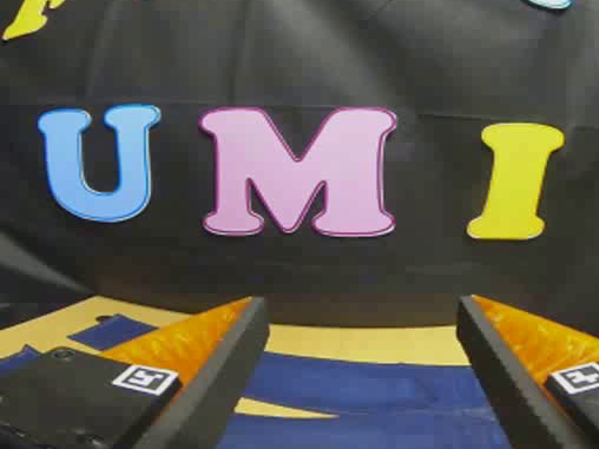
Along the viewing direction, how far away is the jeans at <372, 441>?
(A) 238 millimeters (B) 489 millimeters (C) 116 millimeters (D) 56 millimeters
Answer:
B
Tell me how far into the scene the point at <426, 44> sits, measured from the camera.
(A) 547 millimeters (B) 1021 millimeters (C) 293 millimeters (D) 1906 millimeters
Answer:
A
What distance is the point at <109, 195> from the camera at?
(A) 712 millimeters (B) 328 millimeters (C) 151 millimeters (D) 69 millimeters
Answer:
A
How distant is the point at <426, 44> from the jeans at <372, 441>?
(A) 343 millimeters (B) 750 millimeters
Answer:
B
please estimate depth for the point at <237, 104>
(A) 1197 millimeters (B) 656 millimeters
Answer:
B
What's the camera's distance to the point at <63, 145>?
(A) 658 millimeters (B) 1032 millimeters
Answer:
A
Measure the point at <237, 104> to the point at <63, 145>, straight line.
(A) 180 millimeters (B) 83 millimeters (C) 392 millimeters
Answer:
C
